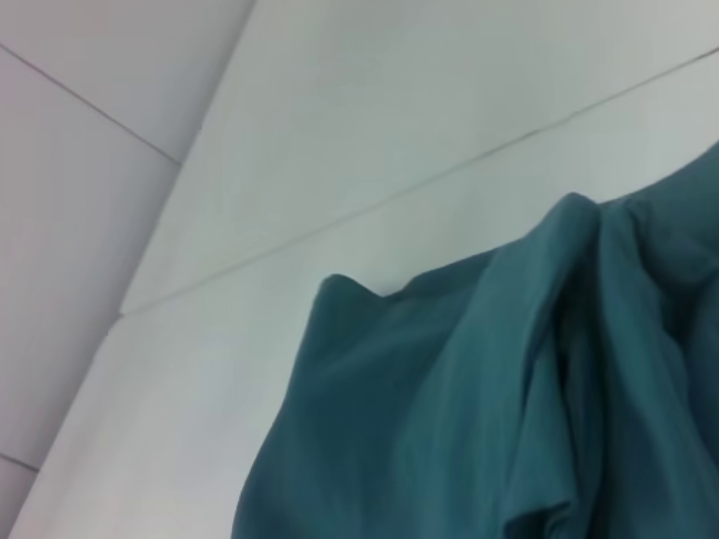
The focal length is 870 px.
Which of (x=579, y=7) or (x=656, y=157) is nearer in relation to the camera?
(x=656, y=157)

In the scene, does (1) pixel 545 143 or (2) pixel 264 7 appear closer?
(1) pixel 545 143

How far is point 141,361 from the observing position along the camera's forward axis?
2.633 feet

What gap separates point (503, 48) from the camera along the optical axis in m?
0.567

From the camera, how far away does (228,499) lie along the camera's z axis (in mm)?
538

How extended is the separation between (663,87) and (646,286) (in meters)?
0.152

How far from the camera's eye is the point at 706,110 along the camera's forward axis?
0.383m

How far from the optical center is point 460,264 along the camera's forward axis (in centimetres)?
46.8

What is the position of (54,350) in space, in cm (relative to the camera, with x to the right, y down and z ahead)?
(-31.5, 8.5, 92.1)

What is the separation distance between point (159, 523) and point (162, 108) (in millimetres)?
591

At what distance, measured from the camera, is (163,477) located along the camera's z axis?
0.634 m

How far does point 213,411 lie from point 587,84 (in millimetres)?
340

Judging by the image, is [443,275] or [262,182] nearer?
[443,275]

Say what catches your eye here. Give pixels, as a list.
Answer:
- shirt (574, 435)

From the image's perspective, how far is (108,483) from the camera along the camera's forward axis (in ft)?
2.325

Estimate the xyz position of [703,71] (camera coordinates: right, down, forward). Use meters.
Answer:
(0.157, -0.091, 0.399)

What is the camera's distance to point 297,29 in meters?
0.967

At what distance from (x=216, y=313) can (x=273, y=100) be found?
0.916 ft
